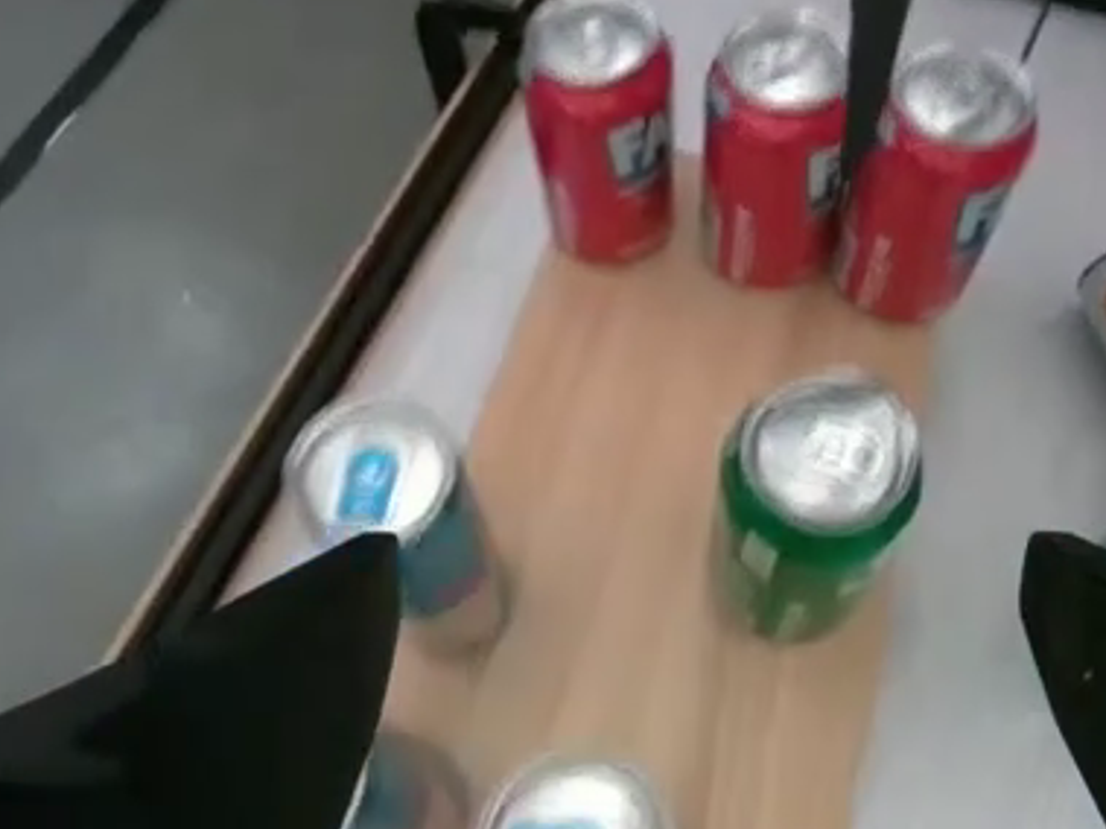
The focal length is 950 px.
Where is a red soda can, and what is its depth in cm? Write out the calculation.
Position in the image: (596, 56)
Endpoints: (529, 124), (669, 124)
Size in pixels = 669 - 529 = 140 px
Physical size ~ 5.9 cm
Distance from the camera = focal length * physical size / size in pixels = 950 * 5.9 / 140 = 40.0 cm
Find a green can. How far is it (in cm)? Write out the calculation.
Position in the image: (824, 468)
Endpoints: (720, 497), (912, 515)
Size in pixels = sqrt((912 - 720)**2 + (515 - 497)**2) = 193 px
Physical size ~ 5.9 cm
Distance from the camera = focal length * physical size / size in pixels = 950 * 5.9 / 193 = 29.0 cm
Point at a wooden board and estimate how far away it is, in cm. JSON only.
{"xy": [623, 678], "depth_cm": 37.8}
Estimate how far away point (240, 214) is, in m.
1.562
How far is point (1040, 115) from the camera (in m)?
0.562
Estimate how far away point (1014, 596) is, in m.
0.432
